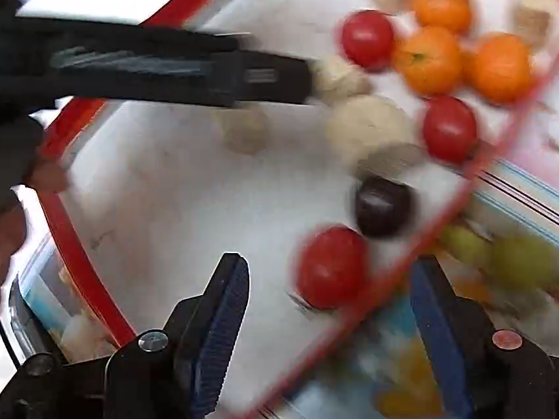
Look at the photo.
Quick check: is the dark fruit at (x=383, y=208) more than 0.01 m wide?
(A) Yes
(B) No
(A) Yes
what move in the camera's directions, left/right, up/down and forward/back, gets the tomato at (x=332, y=264) to where the dark fruit at (x=383, y=208) is?
(A) 0.021 m to the right / 0.020 m up / 0.010 m forward
(B) 0.021 m to the left / 0.020 m up / 0.010 m forward
(C) 0.021 m to the right / 0.020 m down / 0.010 m forward
(D) 0.021 m to the left / 0.020 m down / 0.010 m forward
(A) 0.021 m to the right / 0.020 m up / 0.010 m forward
